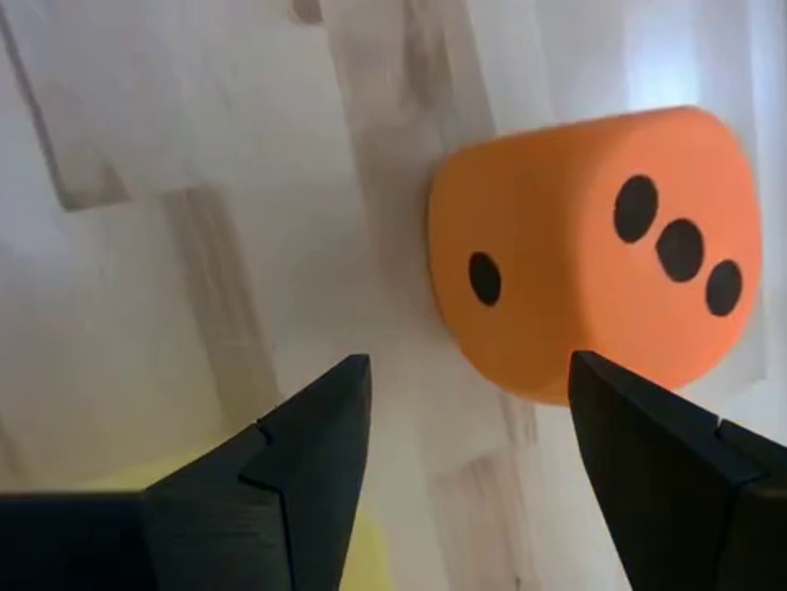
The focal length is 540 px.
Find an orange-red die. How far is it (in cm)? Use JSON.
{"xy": [592, 215], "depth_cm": 13.4}
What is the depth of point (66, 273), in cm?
15.1
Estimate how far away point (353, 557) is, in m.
0.20
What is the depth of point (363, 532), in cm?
20.4
